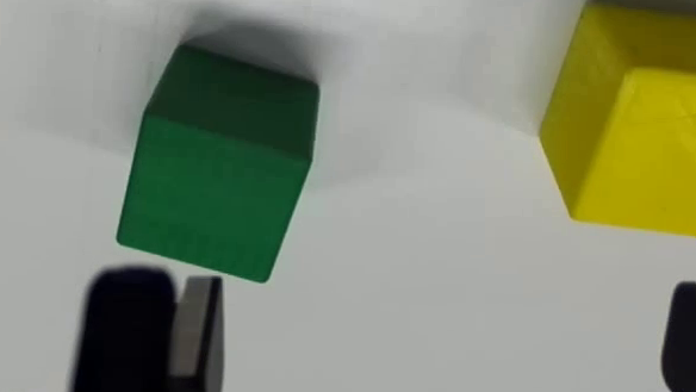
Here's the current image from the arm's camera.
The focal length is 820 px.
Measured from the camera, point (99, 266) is 0.317 metres away.
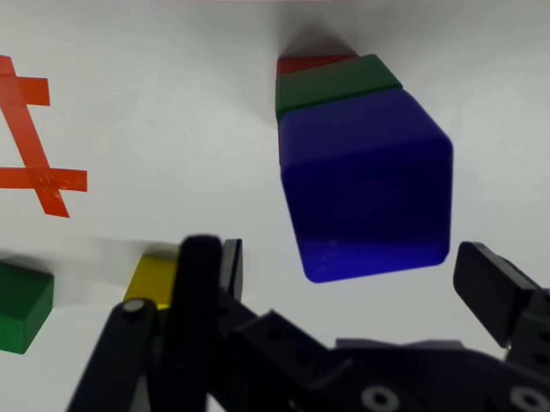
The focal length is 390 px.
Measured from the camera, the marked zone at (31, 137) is 0.270 metres away.
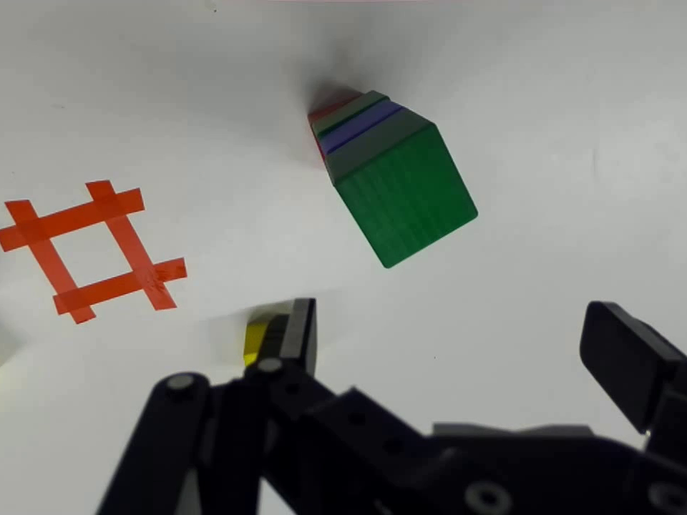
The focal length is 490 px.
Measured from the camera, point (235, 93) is 0.376 metres away.
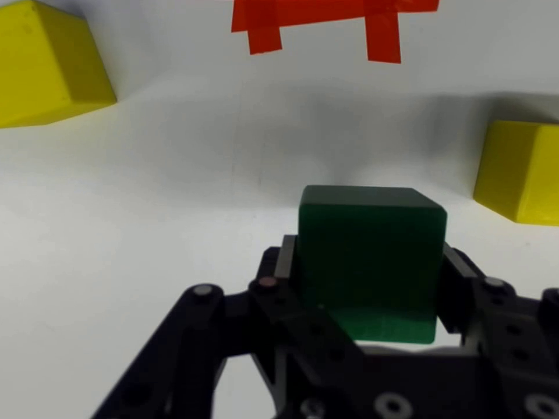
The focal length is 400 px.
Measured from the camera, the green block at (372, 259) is 0.143 metres away.
